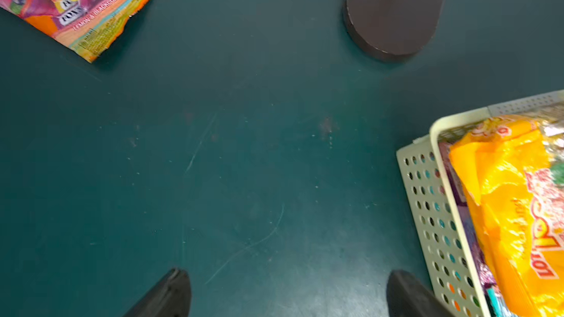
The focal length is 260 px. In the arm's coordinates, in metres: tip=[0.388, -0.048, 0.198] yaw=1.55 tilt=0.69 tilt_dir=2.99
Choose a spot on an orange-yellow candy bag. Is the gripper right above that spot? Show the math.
Orange-yellow candy bag: at (558, 169)
Going straight down, the gripper lands at: (270, 229)
Offset right in the image: about 0.217 m
Offset up in the image: about 0.049 m
Image right, in the arm's axes = (cos(yaw), sin(yaw)) = (cos(1.55), sin(1.55)) = (0.021, 1.000)
Image up, in the arm's axes = (-sin(yaw), cos(yaw)) = (-1.000, 0.021)
Move = offset right * image right + offset up * image up = 0.217 * (0.021, 1.000) + 0.049 * (-1.000, 0.021) = (-0.044, 0.218) m
Goal = tip + move = (0.388, -0.048) + (-0.044, 0.218) = (0.344, 0.170) m
Length of the move = sqrt((-0.044)^2 + 0.218^2) = 0.222 m
Lined up (within 0.02 m)? 0.222 >= 0.02, so no
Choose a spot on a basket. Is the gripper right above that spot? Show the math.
Basket: at (452, 273)
Going straight down, the gripper lands at: (270, 229)
Offset right in the image: about 0.166 m
Offset up in the image: about -0.035 m
Image right, in the arm's axes = (cos(yaw), sin(yaw)) = (cos(1.55), sin(1.55)) = (0.021, 1.000)
Image up, in the arm's axes = (-sin(yaw), cos(yaw)) = (-1.000, 0.021)
Move = offset right * image right + offset up * image up = 0.166 * (0.021, 1.000) + (-0.035) * (-1.000, 0.021) = (0.038, 0.165) m
Goal = tip + move = (0.388, -0.048) + (0.038, 0.165) = (0.426, 0.117) m
Length of the move = sqrt(0.038^2 + 0.165^2) = 0.169 m
Lined up (within 0.02 m)? 0.169 >= 0.02, so no
